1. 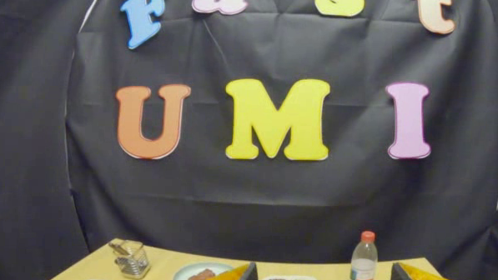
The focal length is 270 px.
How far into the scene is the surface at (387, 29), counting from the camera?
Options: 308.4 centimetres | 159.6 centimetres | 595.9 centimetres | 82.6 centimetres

82.6 centimetres

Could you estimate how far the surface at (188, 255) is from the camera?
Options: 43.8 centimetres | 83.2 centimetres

83.2 centimetres

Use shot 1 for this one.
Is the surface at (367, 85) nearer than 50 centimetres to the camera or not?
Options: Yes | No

No

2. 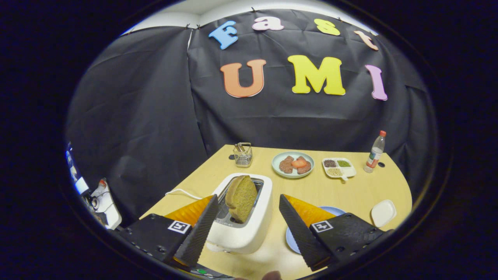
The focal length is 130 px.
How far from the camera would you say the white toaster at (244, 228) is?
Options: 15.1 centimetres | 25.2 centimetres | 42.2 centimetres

15.1 centimetres

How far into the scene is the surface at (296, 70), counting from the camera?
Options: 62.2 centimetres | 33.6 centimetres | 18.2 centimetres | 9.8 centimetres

62.2 centimetres

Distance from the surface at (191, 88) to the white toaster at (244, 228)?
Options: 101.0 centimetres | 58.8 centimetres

101.0 centimetres

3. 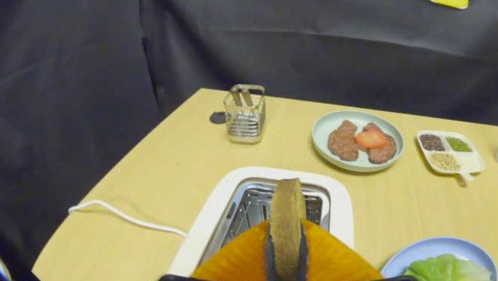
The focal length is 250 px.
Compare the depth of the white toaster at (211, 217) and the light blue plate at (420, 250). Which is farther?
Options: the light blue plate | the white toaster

the light blue plate

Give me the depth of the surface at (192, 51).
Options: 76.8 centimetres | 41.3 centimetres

76.8 centimetres

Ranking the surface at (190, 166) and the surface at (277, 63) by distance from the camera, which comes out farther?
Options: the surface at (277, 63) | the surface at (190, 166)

the surface at (277, 63)

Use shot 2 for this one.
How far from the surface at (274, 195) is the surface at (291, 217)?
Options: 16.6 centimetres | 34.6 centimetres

34.6 centimetres

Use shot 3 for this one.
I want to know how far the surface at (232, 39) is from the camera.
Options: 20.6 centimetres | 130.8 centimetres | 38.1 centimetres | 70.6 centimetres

70.6 centimetres

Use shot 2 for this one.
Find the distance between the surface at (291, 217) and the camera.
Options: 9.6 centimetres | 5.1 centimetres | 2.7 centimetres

9.6 centimetres

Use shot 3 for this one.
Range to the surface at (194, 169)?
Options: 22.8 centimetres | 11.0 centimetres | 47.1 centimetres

47.1 centimetres

